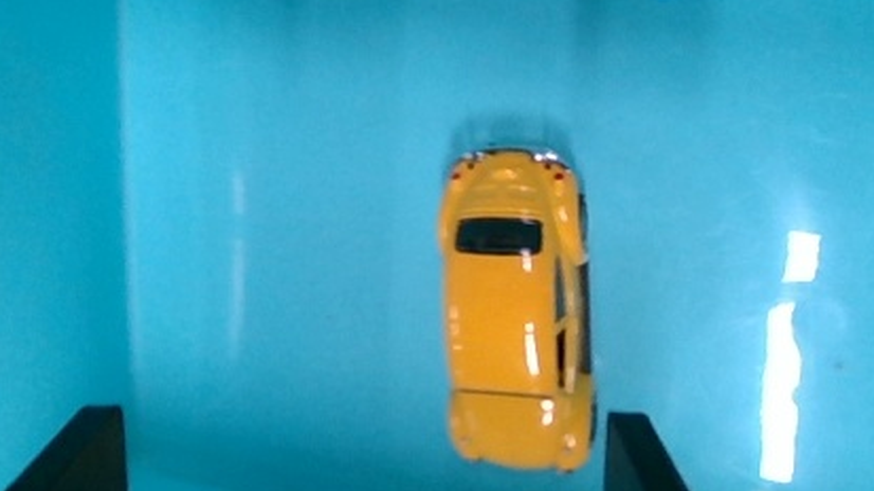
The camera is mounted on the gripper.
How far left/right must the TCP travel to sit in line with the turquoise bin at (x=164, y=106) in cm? left: 8.5
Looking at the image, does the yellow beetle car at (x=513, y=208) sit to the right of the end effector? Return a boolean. true
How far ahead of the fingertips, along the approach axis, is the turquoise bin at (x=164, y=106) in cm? 14.8
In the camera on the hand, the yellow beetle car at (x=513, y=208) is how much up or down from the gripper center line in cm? up: 2.8
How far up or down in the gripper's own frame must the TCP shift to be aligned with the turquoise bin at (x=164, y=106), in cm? up: 5.3
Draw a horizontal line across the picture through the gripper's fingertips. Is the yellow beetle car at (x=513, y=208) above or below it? above
